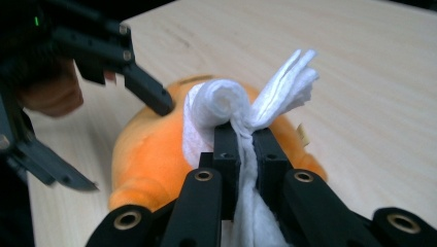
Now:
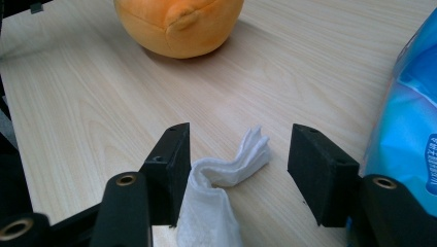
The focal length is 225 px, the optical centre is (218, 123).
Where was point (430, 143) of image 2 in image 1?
out of view
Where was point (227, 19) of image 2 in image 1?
hidden
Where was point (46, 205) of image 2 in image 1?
out of view
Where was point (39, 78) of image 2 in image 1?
[62, 142]
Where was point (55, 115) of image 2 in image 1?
[78, 199]
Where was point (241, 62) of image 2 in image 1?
hidden
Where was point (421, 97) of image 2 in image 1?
out of view
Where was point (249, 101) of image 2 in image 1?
hidden
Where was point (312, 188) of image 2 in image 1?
on the gripper
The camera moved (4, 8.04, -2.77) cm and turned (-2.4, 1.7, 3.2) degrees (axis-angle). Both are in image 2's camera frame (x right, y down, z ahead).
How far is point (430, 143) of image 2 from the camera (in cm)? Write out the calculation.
Match in image 1: out of view, so can't triangulate
Depth by eye ≈ 10.9 cm
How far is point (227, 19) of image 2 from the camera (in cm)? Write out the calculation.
Match in image 1: hidden, so can't triangulate
Depth by eye ≈ 22.7 cm
